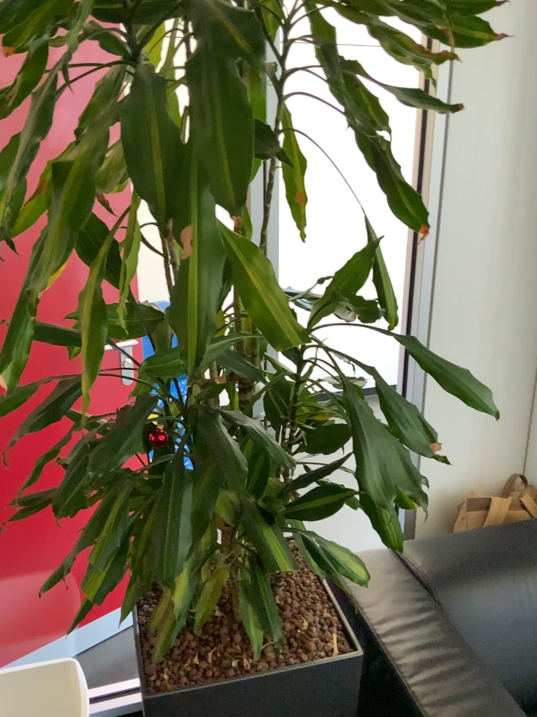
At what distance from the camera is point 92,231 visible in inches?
29.7

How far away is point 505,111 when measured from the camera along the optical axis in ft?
5.50

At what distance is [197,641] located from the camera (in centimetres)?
116

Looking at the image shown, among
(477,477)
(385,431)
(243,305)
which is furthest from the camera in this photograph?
(477,477)

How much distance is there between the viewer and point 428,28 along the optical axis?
0.81m

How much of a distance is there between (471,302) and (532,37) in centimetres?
68

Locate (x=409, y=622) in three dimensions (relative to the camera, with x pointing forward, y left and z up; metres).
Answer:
(1.35, -0.29, -0.55)

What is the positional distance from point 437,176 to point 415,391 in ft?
1.95

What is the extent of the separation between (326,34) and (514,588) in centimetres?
125

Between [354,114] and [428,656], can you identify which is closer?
[354,114]

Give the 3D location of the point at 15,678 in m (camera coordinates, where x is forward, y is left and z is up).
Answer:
(1.71, 0.66, -0.84)

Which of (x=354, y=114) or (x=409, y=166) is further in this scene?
(x=409, y=166)

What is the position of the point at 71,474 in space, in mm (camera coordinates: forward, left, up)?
(940, 285, -168)

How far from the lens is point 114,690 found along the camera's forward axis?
6.12 ft

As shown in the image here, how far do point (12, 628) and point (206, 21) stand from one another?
191 cm

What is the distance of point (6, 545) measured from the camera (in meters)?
1.96

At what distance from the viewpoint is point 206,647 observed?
1165 mm

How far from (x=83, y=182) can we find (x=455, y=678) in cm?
111

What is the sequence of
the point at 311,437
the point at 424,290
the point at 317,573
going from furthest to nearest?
the point at 424,290
the point at 311,437
the point at 317,573

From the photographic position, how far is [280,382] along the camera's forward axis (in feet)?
3.83

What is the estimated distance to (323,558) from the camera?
1.03 meters

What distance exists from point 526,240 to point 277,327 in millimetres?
1220
